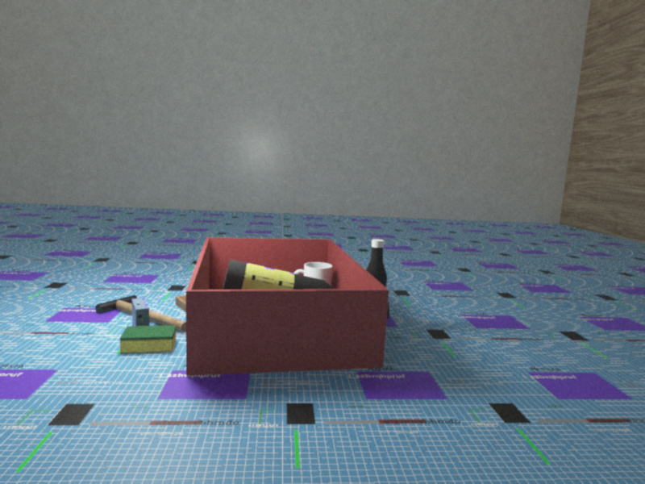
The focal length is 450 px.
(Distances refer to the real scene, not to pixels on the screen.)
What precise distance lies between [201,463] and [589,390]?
74.9 cm

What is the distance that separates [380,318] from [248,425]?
345 millimetres

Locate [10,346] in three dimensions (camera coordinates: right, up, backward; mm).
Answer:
(-670, -224, -971)

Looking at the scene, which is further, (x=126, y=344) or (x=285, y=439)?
(x=126, y=344)

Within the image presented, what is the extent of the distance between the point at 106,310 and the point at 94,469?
65.8 cm

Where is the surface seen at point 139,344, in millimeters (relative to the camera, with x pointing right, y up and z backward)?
(-392, -218, -967)

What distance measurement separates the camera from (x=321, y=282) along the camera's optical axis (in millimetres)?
1085

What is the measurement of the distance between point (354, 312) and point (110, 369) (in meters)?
0.496

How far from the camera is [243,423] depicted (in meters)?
0.730

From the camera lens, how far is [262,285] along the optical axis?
1.035 metres

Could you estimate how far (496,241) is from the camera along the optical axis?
2740 millimetres

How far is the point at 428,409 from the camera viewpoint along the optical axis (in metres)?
0.801

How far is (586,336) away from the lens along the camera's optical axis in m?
1.200

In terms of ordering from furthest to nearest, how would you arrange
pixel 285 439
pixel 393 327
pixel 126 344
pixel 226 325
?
pixel 393 327, pixel 126 344, pixel 226 325, pixel 285 439

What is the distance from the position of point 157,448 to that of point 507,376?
2.261 feet

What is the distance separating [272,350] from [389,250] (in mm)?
1459

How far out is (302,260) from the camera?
1.493m

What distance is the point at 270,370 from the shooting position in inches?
35.85

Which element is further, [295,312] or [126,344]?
[126,344]

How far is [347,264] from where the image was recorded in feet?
4.075

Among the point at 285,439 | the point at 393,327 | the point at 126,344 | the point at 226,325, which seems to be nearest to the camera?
the point at 285,439

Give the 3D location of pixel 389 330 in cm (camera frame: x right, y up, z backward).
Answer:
(17.5, -22.9, -117.6)

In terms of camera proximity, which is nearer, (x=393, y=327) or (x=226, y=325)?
(x=226, y=325)
